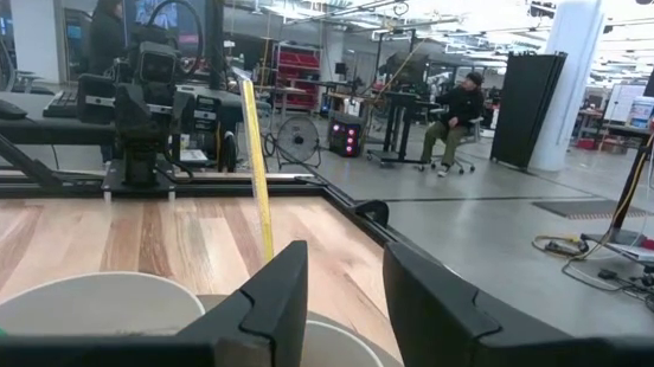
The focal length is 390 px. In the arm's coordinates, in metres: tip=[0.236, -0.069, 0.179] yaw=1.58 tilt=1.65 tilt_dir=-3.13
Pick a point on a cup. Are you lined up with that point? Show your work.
Cup: at (339, 361)
Spot straight below the gripper: below the image
Error right in the image ≈ 0.021 m
Error up in the image ≈ 0.096 m
Image right, in the arm's axes = (cos(yaw), sin(yaw)) = (cos(1.58), sin(1.58)) = (-0.009, 1.000)
Image up, in the arm's axes = (-sin(yaw), cos(yaw)) = (-1.000, -0.009)
Move = error right × image right + error up × image up = 0.021 × (-0.009, 1.000) + 0.096 × (-1.000, -0.009) = (-0.096, 0.020) m
New position = tip + move = (0.236, -0.069) + (-0.096, 0.020) = (0.140, -0.049) m
Distance to move = √((-0.096)² + 0.020²) = 0.098 m
Lined up (within 0.02 m)? 0.098 ≥ 0.02, so no
